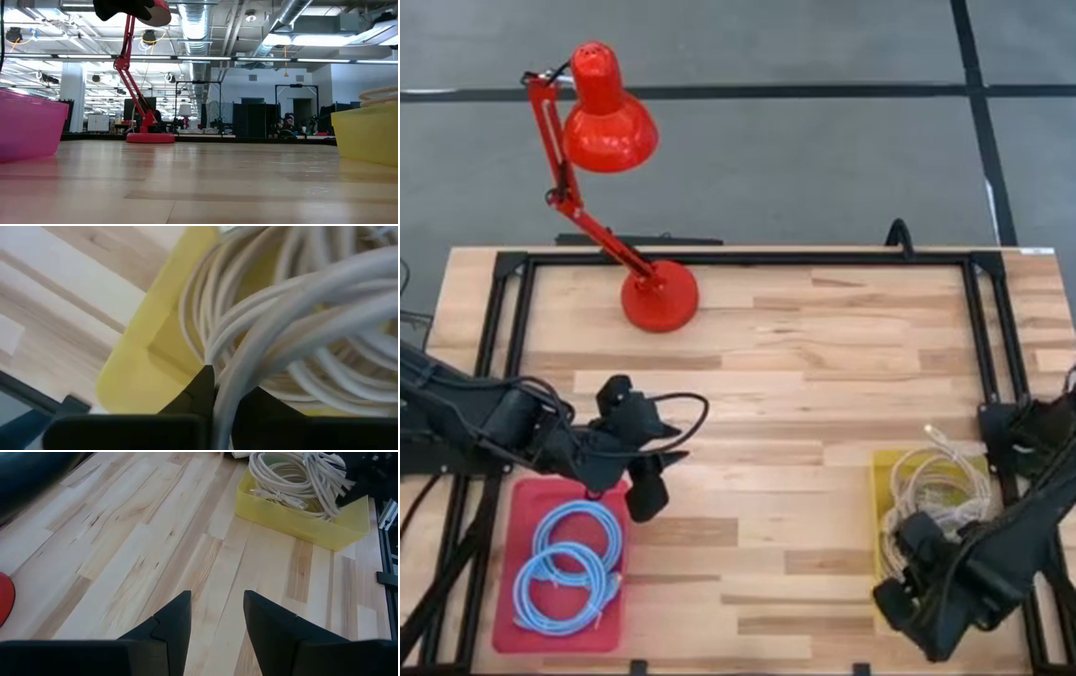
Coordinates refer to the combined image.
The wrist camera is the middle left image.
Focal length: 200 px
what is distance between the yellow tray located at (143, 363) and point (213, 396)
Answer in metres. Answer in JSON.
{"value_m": 0.131}
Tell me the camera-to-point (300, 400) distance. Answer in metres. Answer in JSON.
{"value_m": 0.130}
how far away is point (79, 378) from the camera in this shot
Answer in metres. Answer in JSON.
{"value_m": 0.198}
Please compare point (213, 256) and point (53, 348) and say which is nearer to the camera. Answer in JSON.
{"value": "point (213, 256)"}
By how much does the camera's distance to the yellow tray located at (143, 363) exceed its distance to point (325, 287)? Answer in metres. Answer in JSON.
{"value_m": 0.120}
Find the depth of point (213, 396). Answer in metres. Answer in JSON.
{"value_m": 0.072}
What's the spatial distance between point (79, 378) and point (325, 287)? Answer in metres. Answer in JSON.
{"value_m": 0.214}
